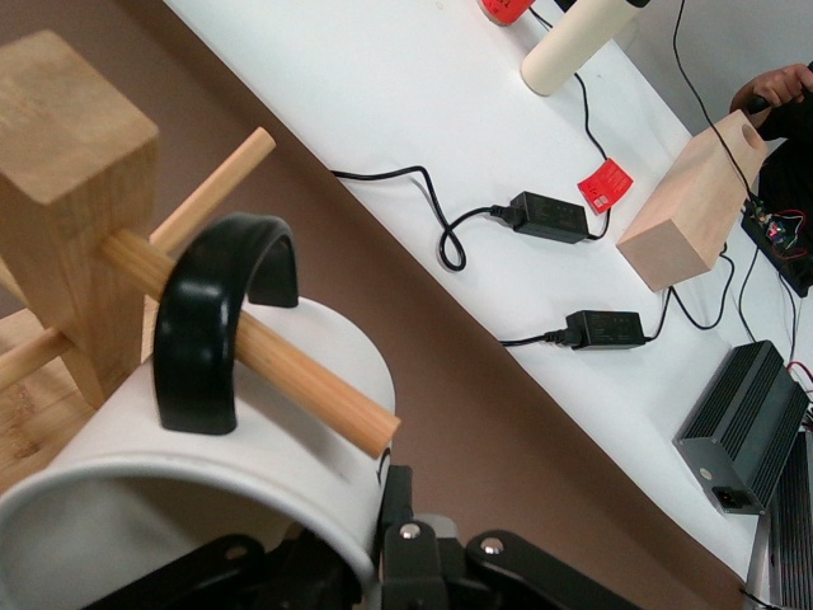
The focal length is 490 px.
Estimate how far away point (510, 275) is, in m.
0.608
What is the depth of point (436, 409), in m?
0.490
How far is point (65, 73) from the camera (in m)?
0.086
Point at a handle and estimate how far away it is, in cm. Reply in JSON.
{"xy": [215, 319], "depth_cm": 9.4}
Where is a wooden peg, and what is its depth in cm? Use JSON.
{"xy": [255, 351], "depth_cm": 10.1}
